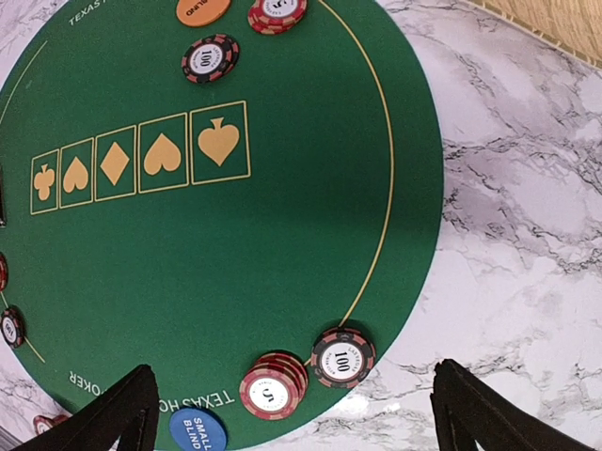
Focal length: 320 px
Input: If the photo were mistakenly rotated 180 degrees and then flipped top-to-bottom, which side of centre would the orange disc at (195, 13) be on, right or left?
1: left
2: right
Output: 2
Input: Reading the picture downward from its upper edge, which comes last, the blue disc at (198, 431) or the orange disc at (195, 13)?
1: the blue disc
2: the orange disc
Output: 1
